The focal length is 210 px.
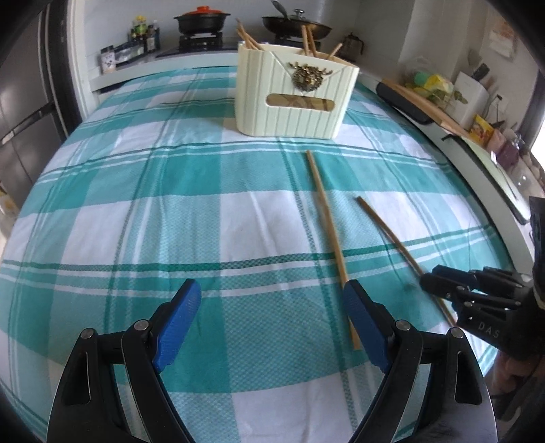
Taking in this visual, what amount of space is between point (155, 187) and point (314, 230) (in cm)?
17.2

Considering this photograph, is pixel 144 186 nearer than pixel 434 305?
No

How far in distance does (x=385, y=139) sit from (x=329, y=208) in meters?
0.259

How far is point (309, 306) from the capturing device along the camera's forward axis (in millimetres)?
149

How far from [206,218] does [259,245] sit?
5.5 cm

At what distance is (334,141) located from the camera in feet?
0.991

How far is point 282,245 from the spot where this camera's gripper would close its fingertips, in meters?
0.052

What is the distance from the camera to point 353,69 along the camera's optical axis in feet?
0.673

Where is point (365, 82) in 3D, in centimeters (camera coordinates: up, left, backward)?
(53.9, -35.6, -59.7)

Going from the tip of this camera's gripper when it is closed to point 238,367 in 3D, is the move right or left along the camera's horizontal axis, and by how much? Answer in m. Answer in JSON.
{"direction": "left", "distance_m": 0.021}

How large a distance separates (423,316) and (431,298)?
0.026 m

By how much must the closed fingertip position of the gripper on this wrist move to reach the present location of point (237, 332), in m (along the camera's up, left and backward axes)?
(-0.039, 0.023, -0.001)

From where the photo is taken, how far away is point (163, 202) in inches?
7.51

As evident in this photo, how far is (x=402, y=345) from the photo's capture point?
58mm

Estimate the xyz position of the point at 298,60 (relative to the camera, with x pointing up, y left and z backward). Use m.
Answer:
(0.197, -0.033, -0.193)

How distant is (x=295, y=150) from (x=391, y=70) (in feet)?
3.016

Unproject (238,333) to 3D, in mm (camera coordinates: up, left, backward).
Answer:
(-74, 22, -131)

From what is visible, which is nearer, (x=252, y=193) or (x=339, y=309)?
(x=339, y=309)

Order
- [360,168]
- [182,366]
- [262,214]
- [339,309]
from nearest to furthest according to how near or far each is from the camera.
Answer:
[182,366]
[339,309]
[262,214]
[360,168]

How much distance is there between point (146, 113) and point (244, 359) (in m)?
0.423

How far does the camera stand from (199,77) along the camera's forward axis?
0.458m

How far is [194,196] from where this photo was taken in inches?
7.89

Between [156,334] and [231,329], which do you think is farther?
[231,329]

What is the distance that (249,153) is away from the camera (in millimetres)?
252

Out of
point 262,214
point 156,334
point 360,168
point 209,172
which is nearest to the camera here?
point 156,334

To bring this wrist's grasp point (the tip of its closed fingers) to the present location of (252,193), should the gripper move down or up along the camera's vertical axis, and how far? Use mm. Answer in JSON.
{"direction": "up", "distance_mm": 68}

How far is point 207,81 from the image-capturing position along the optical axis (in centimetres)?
43.0
